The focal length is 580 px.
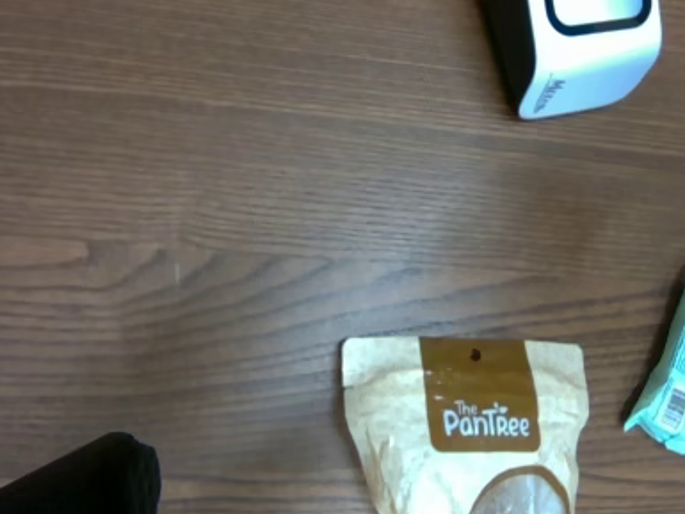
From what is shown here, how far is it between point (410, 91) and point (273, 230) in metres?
0.127

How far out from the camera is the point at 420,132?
36.9cm

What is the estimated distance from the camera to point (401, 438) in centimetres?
29.5

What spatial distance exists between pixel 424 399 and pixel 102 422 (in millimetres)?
169

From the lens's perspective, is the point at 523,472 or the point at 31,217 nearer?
the point at 523,472

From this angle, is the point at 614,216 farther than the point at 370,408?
Yes

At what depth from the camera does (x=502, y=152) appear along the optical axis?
372mm

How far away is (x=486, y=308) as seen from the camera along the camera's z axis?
352mm

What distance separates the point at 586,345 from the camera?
353mm

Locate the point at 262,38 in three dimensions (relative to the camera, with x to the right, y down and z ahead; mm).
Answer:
(-48, -136, 370)

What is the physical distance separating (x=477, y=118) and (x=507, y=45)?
0.161 ft

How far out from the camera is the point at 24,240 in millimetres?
335

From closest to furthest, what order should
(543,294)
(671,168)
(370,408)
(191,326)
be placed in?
(370,408)
(191,326)
(543,294)
(671,168)

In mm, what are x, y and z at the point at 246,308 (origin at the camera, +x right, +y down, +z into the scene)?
(-53, 29, 338)

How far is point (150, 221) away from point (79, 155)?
5.4 centimetres

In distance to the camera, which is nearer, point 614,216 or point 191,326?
point 191,326

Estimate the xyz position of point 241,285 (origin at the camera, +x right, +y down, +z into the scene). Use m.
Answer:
(-0.056, 0.016, 0.341)

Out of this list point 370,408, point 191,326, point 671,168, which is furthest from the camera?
point 671,168

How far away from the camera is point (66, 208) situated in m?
0.340

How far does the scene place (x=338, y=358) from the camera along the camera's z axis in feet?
1.108

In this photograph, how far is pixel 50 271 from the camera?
0.333 meters

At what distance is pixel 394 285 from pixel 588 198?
0.147m

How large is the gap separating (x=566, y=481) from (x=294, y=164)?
24.8cm
